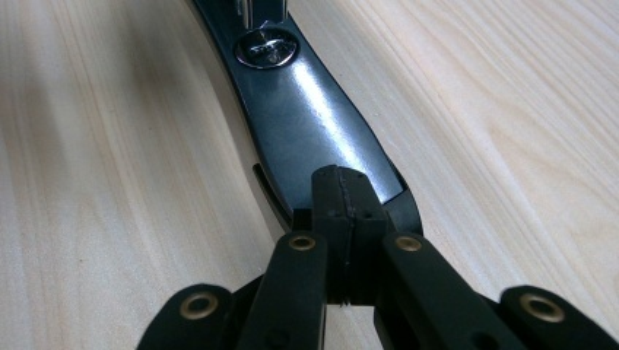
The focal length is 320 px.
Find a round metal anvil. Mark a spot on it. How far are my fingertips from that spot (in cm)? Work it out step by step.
Where the fingertips would meet: pixel (334, 193), depth: about 11.2 cm
Round metal anvil: pixel (267, 48), depth: about 13.8 cm
Ahead = object depth - fingertip depth = 13.8 - 11.2 = 2.6 cm
Right of the fingertips: about -2.7 cm
Down from the fingertips: about -6.1 cm
Straight-line distance = sqrt(ahead^2 + right^2 + down^2) = sqrt(2.6^2 + (-2.7)^2 + (-6.1)^2) = 7.2 cm
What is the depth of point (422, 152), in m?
0.14
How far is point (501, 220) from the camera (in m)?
0.14
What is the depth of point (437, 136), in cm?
14.9
